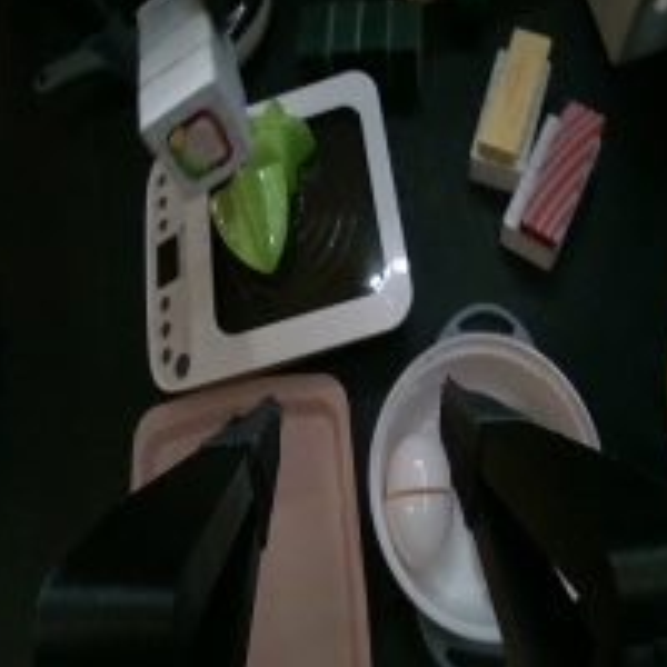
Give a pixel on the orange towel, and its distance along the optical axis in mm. can't see any orange towel
Find the plate. Give the pixel, then the depth in mm. (308, 528), 324 mm
Give an estimate of the distance between pixel (488, 111) and pixel (91, 175). Report lengths in mm. 328
